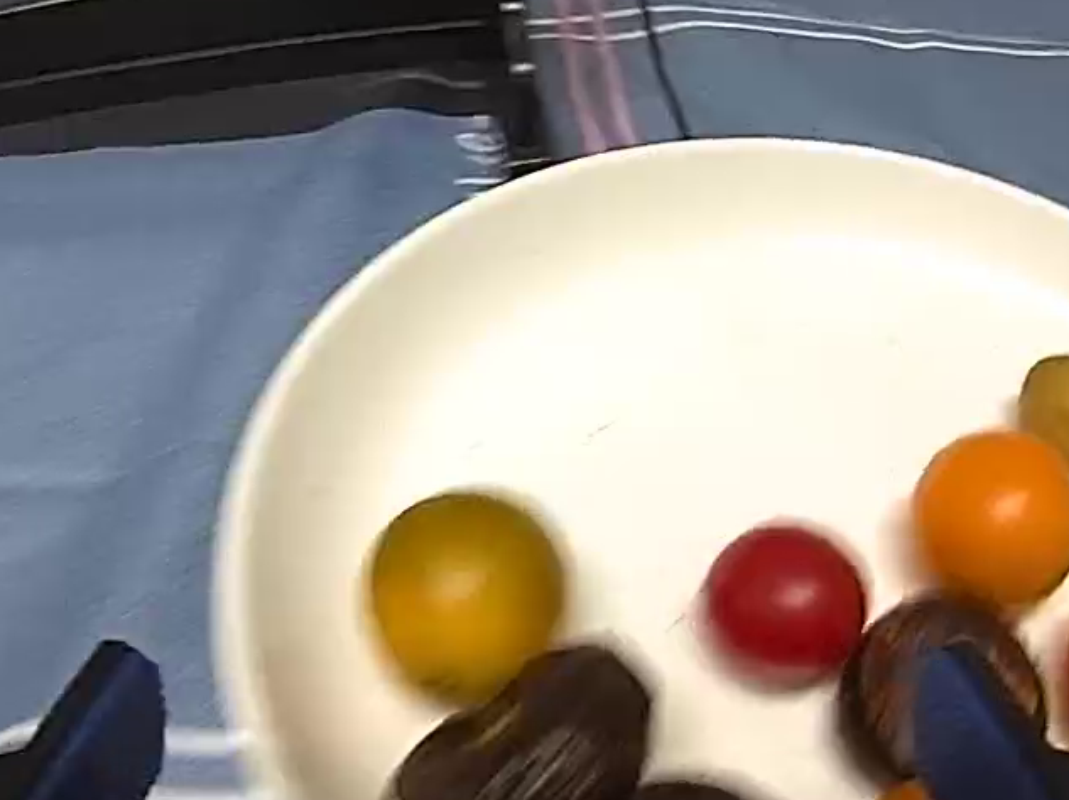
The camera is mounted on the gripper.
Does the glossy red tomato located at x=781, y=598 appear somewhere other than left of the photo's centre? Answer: Yes
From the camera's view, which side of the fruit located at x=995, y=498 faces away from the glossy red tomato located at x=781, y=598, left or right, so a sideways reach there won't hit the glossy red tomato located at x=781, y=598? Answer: Right
